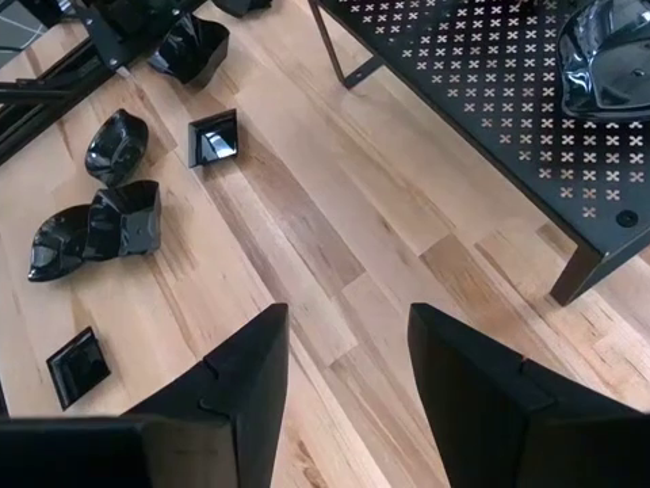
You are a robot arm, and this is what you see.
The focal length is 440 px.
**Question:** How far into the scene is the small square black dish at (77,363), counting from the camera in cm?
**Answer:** 45.7 centimetres

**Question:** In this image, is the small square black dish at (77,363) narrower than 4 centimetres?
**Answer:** no

